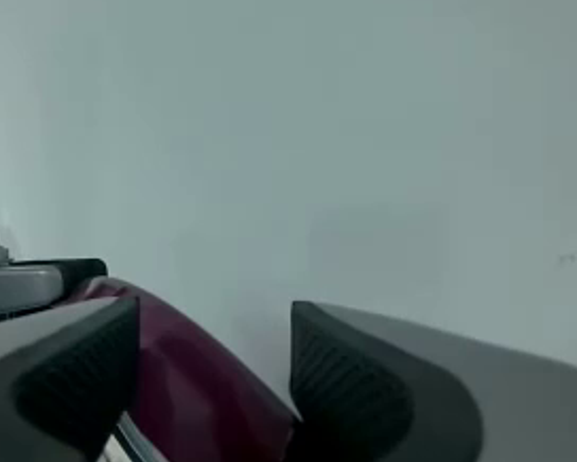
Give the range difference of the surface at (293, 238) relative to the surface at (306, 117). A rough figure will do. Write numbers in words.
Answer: forty-four millimetres
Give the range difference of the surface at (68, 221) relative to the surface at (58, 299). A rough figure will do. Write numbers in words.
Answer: three hundred fifty-eight millimetres
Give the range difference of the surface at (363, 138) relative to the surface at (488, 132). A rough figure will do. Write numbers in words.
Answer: thirty-eight millimetres
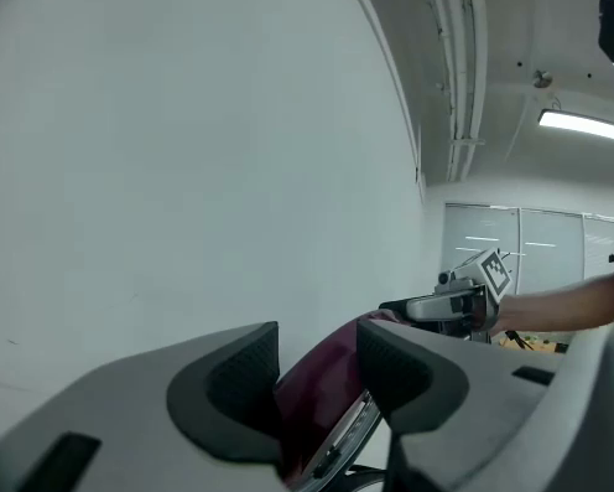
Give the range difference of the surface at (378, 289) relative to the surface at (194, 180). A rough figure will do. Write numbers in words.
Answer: five hundred thirty-three millimetres
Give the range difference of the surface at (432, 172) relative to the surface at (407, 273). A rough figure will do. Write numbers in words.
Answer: eight hundred seventy-nine millimetres
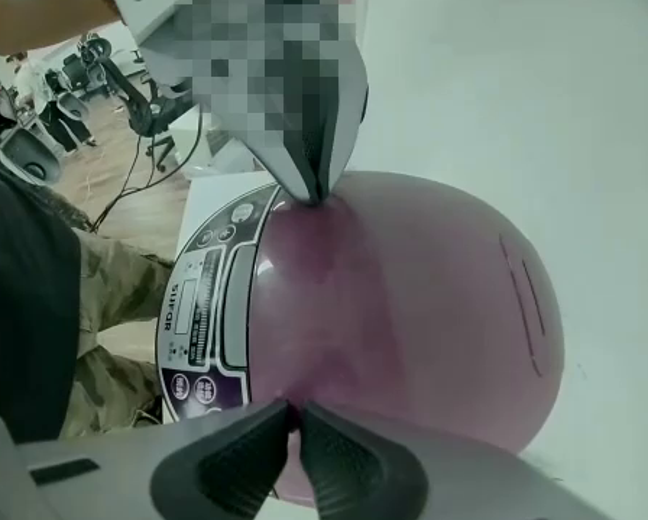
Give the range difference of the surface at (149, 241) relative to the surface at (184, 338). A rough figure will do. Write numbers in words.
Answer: one thousand eighty millimetres
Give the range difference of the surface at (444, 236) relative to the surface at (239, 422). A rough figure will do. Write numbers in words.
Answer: seventy-nine millimetres
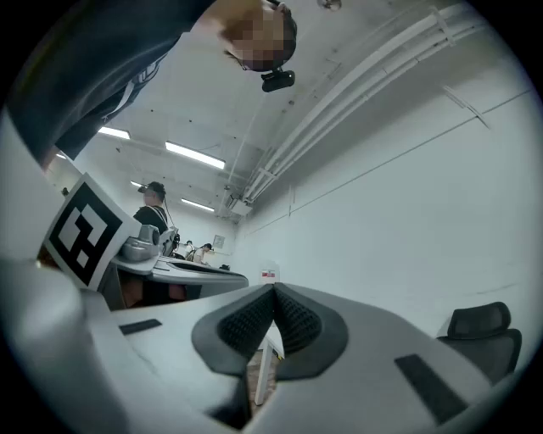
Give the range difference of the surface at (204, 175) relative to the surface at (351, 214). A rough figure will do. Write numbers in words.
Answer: two thousand three hundred fifty-four millimetres
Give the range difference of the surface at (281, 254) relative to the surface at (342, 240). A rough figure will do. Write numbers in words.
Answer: eight hundred forty millimetres
